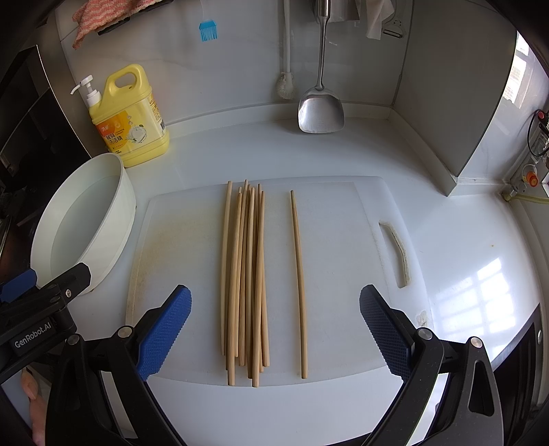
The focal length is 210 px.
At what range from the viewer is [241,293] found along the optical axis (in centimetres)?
22.6

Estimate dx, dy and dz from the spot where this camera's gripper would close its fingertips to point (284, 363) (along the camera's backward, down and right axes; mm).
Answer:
(-61, 98, 8)

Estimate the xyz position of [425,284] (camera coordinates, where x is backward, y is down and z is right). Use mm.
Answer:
(-229, 68, 205)

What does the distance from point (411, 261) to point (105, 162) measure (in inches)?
22.55

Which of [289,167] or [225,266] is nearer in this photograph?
[225,266]

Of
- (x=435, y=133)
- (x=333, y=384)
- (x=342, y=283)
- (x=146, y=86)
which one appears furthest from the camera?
(x=435, y=133)

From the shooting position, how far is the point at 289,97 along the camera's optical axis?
15.04 inches

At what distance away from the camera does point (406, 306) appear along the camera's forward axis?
211 mm

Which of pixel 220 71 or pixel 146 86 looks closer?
pixel 146 86

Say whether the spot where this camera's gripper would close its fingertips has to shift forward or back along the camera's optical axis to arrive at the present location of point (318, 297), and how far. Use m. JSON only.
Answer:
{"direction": "forward", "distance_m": 0.096}

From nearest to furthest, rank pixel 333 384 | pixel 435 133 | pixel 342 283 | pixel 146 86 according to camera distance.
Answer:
pixel 333 384, pixel 342 283, pixel 146 86, pixel 435 133

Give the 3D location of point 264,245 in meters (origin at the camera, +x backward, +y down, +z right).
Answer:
(-0.261, 0.014, -0.014)

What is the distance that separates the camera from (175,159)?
0.381 metres

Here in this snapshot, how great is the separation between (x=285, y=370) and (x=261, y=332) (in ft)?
0.160

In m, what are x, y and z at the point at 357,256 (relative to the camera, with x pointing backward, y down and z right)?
(-0.248, 0.028, 0.101)

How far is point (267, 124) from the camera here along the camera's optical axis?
1.383 feet

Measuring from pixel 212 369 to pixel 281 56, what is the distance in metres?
0.523

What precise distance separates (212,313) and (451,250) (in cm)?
36.0

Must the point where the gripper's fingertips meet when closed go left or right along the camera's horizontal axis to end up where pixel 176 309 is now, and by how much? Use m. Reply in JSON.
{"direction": "left", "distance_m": 0.049}

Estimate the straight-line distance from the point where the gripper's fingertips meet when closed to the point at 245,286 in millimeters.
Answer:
108

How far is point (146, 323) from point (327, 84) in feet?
1.659

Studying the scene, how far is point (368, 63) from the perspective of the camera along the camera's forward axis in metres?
0.321

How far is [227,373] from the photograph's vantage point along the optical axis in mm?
186

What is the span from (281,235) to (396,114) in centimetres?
43.9

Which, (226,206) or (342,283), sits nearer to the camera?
(342,283)

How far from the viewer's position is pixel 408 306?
211 mm

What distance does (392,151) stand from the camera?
37.0 cm
